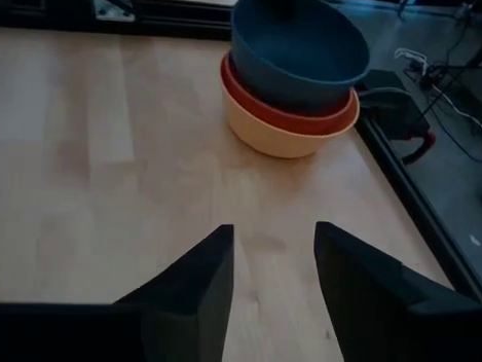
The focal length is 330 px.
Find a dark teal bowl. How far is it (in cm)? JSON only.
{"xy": [301, 48], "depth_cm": 40.2}
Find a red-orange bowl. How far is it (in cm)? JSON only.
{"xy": [249, 102], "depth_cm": 35.7}
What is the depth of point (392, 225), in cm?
37.6
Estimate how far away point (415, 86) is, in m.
2.396
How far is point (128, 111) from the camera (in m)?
0.390
